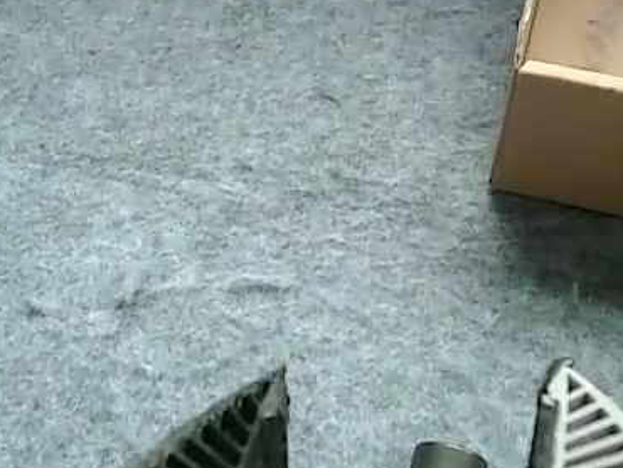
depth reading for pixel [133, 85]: 26.1 cm
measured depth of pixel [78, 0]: 28.4 cm
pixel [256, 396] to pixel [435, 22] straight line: 18.0 cm
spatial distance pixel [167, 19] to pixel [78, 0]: 3.6 cm
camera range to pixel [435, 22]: 26.4 cm
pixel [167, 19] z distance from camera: 27.5 cm
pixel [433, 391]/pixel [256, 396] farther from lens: pixel [433, 391]
